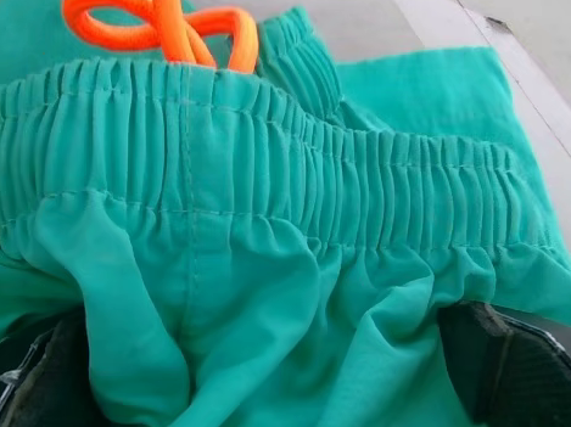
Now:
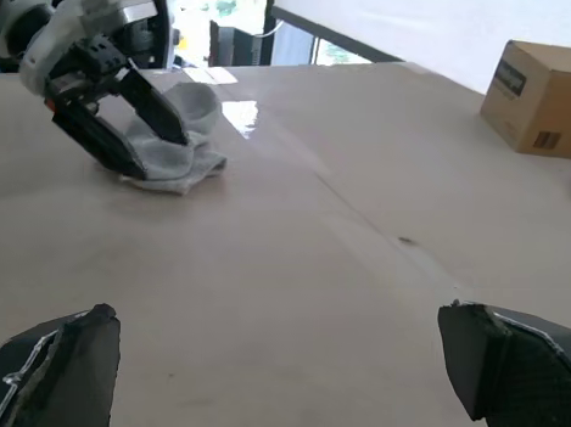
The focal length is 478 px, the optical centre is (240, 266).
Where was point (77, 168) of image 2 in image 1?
out of view
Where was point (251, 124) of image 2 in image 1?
out of view
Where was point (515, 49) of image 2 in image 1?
out of view
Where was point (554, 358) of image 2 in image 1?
on the gripper
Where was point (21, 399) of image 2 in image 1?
on the gripper
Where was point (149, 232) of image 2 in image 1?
out of view
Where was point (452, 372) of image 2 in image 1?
on the gripper
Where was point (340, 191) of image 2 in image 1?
out of view
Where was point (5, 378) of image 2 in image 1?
on the gripper
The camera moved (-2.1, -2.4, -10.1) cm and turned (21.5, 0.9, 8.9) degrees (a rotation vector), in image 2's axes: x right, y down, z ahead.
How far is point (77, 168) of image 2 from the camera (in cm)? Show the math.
Same point in image 1: out of view, so can't triangulate
Estimated depth ~ 41.1 cm
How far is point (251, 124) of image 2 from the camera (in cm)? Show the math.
Same point in image 1: out of view, so can't triangulate
Estimated depth ~ 53.0 cm
